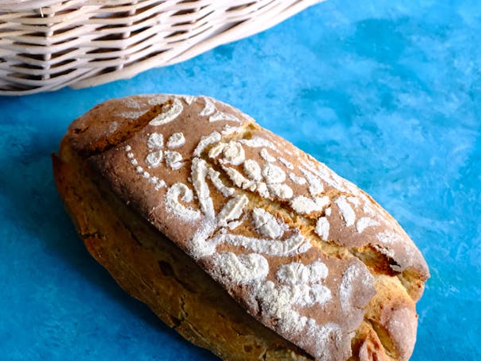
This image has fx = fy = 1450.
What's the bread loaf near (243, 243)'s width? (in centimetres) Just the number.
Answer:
12.1
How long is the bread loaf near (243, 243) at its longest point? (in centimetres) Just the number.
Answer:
22.5
